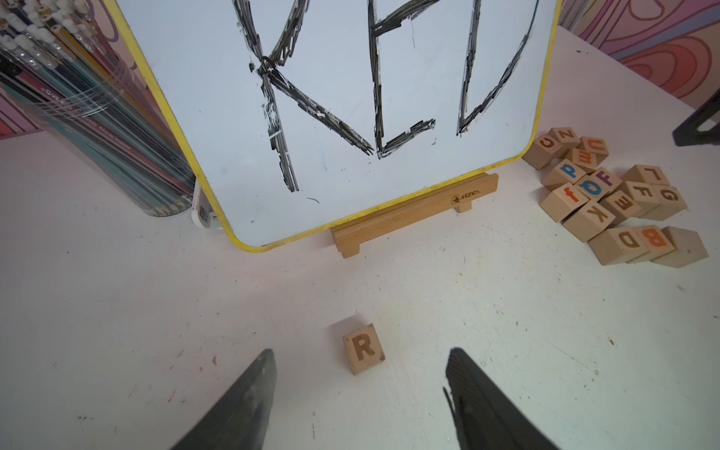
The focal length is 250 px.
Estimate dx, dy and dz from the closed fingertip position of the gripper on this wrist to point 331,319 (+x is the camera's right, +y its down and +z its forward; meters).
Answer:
(-0.030, 0.042, 0.157)

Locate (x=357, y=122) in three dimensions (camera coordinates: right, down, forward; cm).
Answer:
(-0.3, -7.8, 21.3)

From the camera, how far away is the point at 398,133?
0.757ft

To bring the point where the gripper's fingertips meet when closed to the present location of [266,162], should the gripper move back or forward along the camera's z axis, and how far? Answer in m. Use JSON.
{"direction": "forward", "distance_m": 0.107}

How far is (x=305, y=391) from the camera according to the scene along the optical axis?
0.729 ft

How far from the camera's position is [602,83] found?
0.466 metres

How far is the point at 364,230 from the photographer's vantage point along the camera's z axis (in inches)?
9.57

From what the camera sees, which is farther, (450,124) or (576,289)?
(576,289)

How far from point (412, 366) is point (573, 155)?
0.326 metres

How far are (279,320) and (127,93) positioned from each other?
23.8 cm

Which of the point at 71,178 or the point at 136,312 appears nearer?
the point at 136,312

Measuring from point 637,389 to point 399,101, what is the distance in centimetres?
32.1

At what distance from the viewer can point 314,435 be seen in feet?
0.679

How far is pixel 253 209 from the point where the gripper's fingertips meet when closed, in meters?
0.162

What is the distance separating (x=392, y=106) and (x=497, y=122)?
126 mm

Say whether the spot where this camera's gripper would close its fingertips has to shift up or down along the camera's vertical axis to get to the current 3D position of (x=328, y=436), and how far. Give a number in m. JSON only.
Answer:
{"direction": "down", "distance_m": 0.115}

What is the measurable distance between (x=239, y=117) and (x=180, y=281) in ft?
0.626

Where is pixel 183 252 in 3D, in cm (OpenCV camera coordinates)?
(-20.3, 3.4, 28.7)

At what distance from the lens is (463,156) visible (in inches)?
10.58

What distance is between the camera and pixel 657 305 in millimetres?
263

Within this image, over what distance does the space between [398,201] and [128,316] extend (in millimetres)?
293

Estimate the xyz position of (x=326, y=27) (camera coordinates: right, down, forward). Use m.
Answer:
(-0.024, -0.127, 0.176)

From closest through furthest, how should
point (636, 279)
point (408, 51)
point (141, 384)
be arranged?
1. point (408, 51)
2. point (141, 384)
3. point (636, 279)

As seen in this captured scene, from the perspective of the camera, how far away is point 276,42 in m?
0.170

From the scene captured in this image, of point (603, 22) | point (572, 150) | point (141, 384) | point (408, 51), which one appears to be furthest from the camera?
point (603, 22)

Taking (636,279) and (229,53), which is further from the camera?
(636,279)

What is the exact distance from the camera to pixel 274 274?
0.276 m
